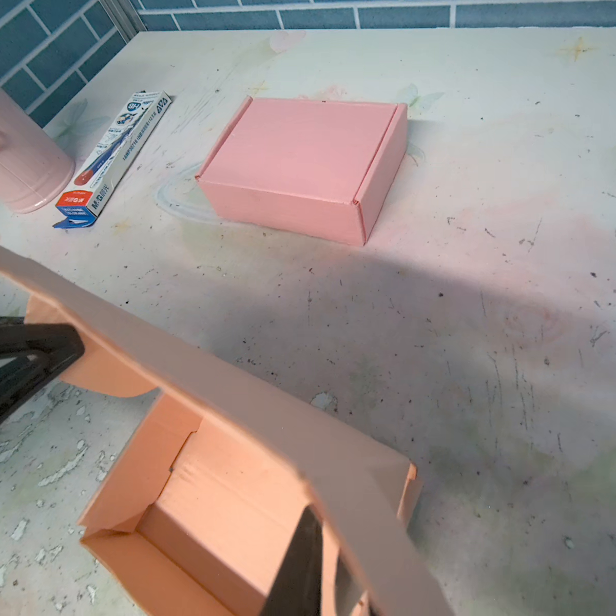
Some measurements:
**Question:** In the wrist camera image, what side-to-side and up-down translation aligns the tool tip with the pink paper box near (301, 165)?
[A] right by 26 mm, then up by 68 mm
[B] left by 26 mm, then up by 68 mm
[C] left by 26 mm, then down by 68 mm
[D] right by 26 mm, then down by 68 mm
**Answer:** [B] left by 26 mm, then up by 68 mm

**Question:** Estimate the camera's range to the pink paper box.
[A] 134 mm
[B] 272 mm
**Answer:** [B] 272 mm

